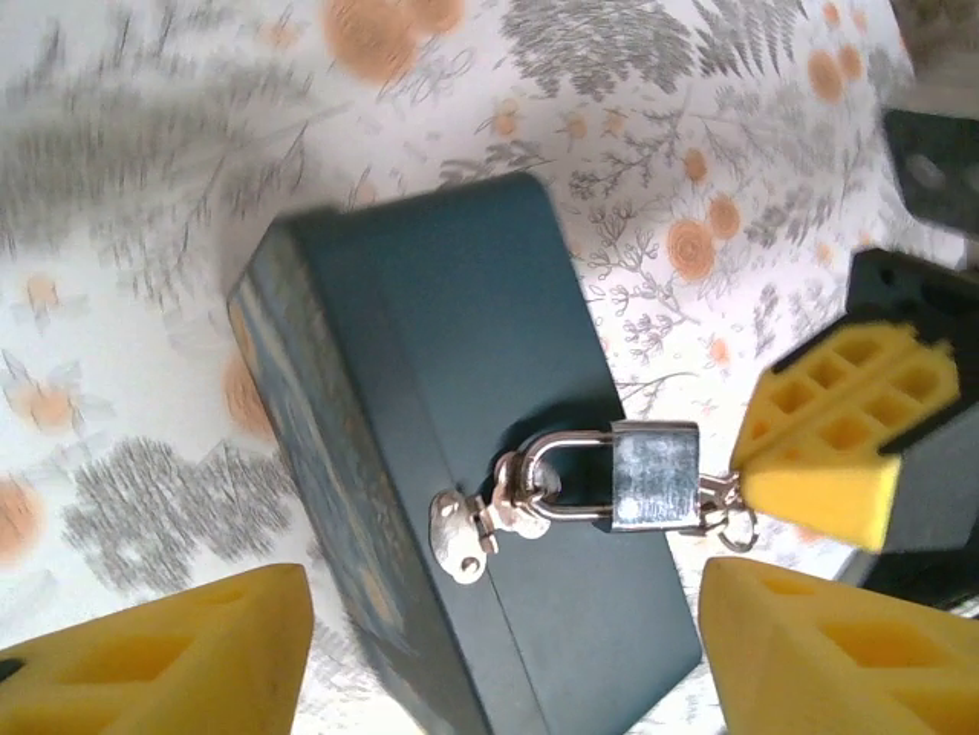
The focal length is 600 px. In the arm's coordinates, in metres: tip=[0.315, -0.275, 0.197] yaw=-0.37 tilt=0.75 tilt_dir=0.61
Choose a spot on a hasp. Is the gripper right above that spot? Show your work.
Hasp: at (464, 539)
Where the gripper would land: (388, 539)
Offset right in the picture ≈ 0.015 m
Offset up in the picture ≈ 0.000 m
Picture right, in the arm's axes = (cos(yaw), sin(yaw)) = (cos(-0.37), sin(-0.37)) = (0.932, -0.362)
Picture up, in the arm's axes = (-sin(yaw), cos(yaw)) = (0.362, 0.932)
Move = offset right × picture right + offset up × picture up = 0.015 × (0.932, -0.362) + 0.000 × (0.362, 0.932) = (0.014, -0.005) m
Target = tip + move = (0.315, -0.275) + (0.014, -0.005) = (0.329, -0.280) m
Distance to move = √(0.014² + (-0.005)²) = 0.015 m
Lined up (within 0.02 m)? 0.015 < 0.02, so yes
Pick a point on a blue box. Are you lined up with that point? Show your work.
Blue box: at (444, 400)
Where the gripper would land: (388, 539)
Offset right in the picture ≈ 0.010 m
Offset up in the picture ≈ 0.034 m
Picture right, in the arm's axes = (cos(yaw), sin(yaw)) = (cos(-0.37), sin(-0.37)) = (0.932, -0.362)
Picture up, in the arm's axes = (-sin(yaw), cos(yaw)) = (0.362, 0.932)
Move = offset right × picture right + offset up × picture up = 0.010 × (0.932, -0.362) + 0.034 × (0.362, 0.932) = (0.022, 0.028) m
Target = tip + move = (0.315, -0.275) + (0.022, 0.028) = (0.337, -0.247) m
Distance to move = √(0.022² + 0.028²) = 0.036 m
Lined up (within 0.02 m)? 0.036 ≥ 0.02, so no
